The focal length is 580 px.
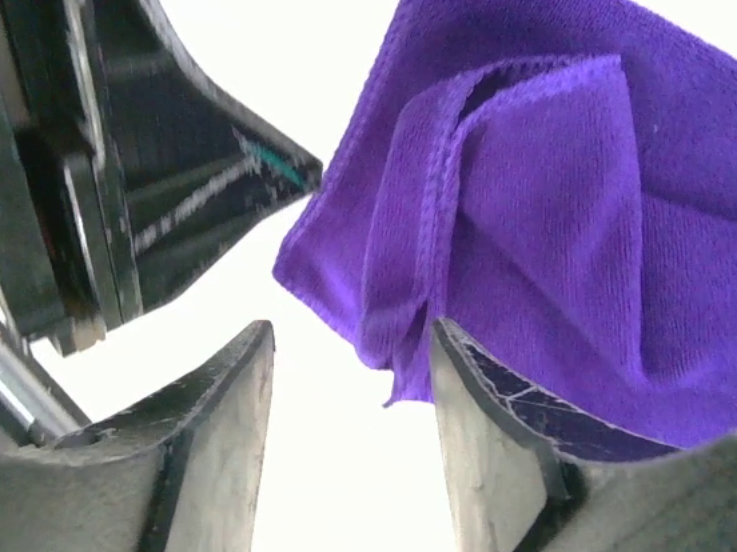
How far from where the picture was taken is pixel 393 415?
240 millimetres

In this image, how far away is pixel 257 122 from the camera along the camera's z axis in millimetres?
148

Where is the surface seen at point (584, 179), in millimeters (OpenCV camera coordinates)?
(60, -27, 160)

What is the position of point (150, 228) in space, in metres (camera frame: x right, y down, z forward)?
(-0.052, -0.011, 0.136)

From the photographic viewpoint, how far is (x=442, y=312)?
0.184 metres

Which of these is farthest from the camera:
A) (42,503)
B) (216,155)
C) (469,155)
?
(469,155)

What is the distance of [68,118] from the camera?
0.347 feet

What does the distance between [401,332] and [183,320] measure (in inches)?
5.17

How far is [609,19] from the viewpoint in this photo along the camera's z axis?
0.158m

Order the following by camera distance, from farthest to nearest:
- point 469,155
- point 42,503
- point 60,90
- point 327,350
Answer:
1. point 327,350
2. point 469,155
3. point 60,90
4. point 42,503

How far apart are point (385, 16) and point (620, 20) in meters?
0.073

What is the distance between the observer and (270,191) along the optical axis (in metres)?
0.169

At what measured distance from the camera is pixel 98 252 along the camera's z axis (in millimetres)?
118

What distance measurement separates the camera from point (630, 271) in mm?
162

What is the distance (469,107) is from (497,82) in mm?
11

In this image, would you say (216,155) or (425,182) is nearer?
(216,155)

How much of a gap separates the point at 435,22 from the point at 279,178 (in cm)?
6.7

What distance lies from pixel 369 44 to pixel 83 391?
0.250m

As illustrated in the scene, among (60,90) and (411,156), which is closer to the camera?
(60,90)

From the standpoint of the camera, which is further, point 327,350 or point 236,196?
point 327,350

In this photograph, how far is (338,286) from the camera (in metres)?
0.220

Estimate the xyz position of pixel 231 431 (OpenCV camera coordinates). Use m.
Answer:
(-0.023, 0.026, 0.097)

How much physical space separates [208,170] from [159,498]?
98 millimetres
